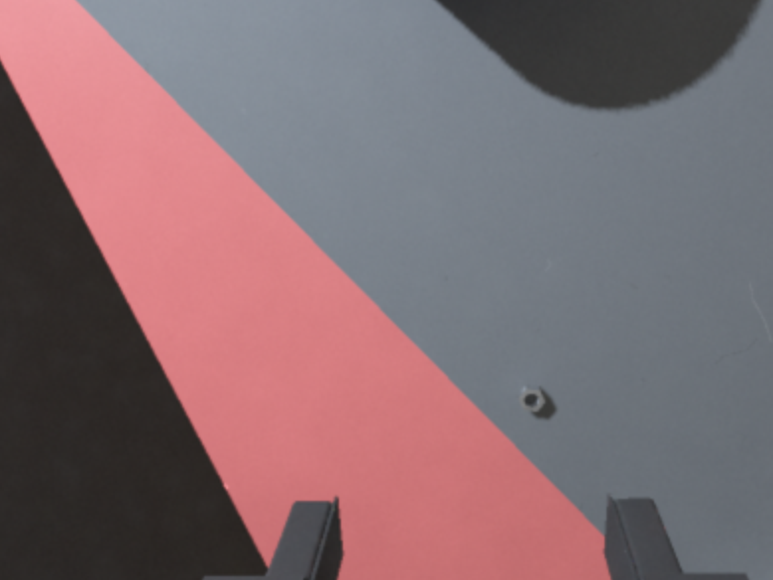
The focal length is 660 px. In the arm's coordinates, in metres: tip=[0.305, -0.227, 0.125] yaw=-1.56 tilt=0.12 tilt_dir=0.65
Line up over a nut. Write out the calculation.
Nut: at (532, 404)
Spot straight below the gripper: (492, 345)
Error right in the image ≈ 0.017 m
Error up in the image ≈ -0.025 m
Image right, in the arm's axes = (cos(yaw), sin(yaw)) = (cos(-1.56), sin(-1.56)) = (0.011, -1.000)
Image up, in the arm's axes = (-sin(yaw), cos(yaw)) = (1.000, 0.011)
Move = error right × image right + error up × image up = 0.017 × (0.011, -1.000) + (-0.025) × (1.000, 0.011) = (-0.025, -0.017) m
Goal = tip + move = (0.305, -0.227) + (-0.025, -0.017) = (0.280, -0.244) m
Distance to move = √((-0.025)² + (-0.017)²) = 0.030 m
Already lined up (within 0.02 m)? 0.030 ≥ 0.02, so no
